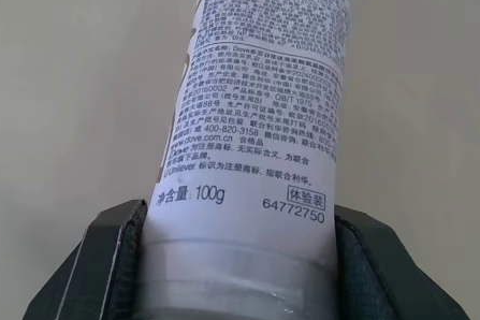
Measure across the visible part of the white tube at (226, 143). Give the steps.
Physical size ≈ 3.6 cm
Edges: (166, 141), (335, 149)
Apparent size = sqrt((335 - 166)^2 + (149 - 141)^2) = 169 px
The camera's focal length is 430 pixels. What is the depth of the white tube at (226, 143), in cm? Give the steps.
Distance from the camera = focal length * physical size / apparent size = 430 * 3.6 / 169 = 9.2 cm
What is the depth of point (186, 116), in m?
0.093
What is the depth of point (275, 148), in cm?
8.3
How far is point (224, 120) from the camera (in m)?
0.087
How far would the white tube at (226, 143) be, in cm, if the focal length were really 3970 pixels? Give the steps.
Distance from the camera = focal length * physical size / apparent size = 3970 * 3.6 / 169 = 84.6 cm
